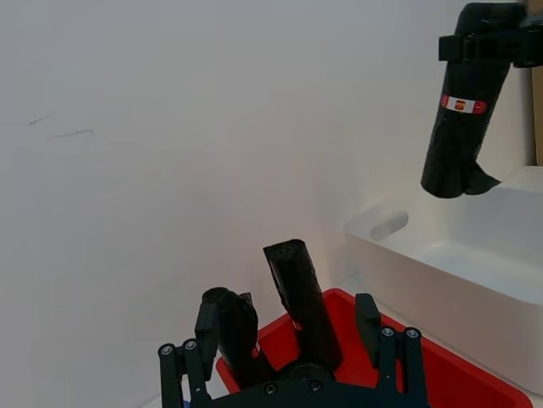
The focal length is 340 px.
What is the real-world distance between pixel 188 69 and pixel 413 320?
0.42 m

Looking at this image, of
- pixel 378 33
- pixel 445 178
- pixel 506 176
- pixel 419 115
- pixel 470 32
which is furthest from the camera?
pixel 506 176

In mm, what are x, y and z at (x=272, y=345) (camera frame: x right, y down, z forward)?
(1, 167, 400)

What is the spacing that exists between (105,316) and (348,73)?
0.48 meters

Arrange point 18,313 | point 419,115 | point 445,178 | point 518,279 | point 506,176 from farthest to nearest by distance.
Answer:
point 506,176 > point 419,115 > point 518,279 > point 18,313 > point 445,178

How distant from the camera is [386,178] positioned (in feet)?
1.93

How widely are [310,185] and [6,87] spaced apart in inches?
15.26

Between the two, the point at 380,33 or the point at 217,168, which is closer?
the point at 217,168

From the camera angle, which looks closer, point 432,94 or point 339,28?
point 339,28

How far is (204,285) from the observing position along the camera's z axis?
465mm

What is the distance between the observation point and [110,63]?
37.7cm

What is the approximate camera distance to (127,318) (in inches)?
16.70

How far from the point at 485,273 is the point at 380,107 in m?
0.30

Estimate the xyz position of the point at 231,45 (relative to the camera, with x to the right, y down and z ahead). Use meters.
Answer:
(-0.053, -0.206, 0.436)

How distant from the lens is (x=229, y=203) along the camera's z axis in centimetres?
46.5

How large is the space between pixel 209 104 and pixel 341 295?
294 millimetres

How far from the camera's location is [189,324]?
1.517 feet

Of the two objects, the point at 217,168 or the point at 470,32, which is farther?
the point at 217,168

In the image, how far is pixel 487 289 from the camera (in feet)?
1.00

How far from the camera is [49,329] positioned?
387mm

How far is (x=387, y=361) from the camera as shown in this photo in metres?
0.14

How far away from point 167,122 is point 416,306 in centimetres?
37.6

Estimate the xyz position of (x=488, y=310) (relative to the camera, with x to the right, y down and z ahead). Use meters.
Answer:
(0.205, 0.101, 0.317)
